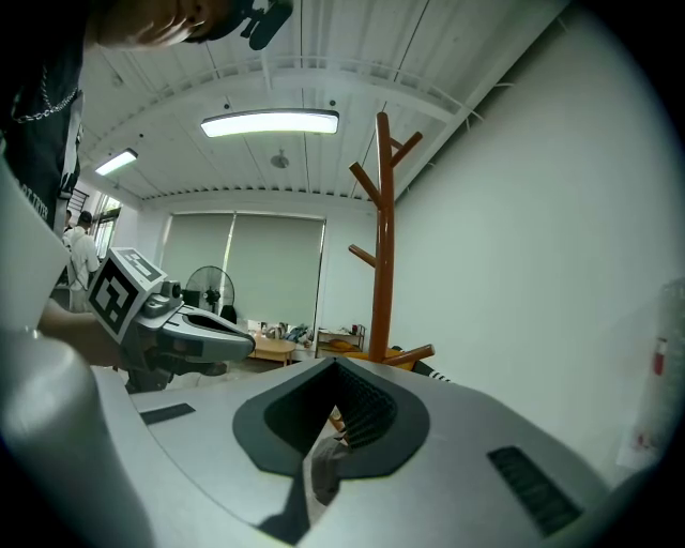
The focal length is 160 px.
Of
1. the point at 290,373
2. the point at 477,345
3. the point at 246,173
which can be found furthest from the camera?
the point at 246,173

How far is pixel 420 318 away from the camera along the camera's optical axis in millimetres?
1539

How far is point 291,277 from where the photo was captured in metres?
2.620

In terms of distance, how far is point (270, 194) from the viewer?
95.78 inches

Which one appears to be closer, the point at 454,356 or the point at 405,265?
the point at 454,356

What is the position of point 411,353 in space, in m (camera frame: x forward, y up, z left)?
(0.225, -0.117, -0.109)

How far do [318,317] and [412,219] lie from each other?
192.2 centimetres

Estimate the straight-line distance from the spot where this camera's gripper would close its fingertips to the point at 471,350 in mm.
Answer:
1269

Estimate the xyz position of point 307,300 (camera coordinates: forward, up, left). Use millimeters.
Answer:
(2616, -369, 548)

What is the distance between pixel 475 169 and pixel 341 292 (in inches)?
86.71

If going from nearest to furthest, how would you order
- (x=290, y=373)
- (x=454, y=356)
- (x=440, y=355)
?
1. (x=290, y=373)
2. (x=454, y=356)
3. (x=440, y=355)

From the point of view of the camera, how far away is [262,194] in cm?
241.6

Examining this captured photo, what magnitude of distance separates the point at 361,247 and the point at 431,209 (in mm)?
1313

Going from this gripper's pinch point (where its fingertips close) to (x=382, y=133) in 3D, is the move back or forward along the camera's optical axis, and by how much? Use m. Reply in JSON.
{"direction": "forward", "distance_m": 0.203}

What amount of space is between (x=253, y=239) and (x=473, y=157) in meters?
3.115

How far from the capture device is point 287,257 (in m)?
2.640

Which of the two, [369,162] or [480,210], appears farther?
[369,162]

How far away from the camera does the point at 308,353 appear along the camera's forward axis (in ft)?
7.489

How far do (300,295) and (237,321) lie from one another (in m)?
1.194

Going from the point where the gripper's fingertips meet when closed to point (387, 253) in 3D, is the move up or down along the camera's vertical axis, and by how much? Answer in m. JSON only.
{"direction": "up", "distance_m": 0.096}

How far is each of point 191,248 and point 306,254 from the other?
226.8 cm

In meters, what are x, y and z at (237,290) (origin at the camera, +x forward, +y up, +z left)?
(2.485, -0.217, 1.771)

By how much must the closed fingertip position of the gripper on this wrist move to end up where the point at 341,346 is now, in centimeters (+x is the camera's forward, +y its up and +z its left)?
(205.1, -90.1, -2.0)

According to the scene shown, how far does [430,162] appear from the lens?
1.461 metres

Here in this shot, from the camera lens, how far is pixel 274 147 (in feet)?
5.012

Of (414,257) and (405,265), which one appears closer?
(414,257)

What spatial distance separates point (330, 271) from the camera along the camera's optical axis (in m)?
2.548
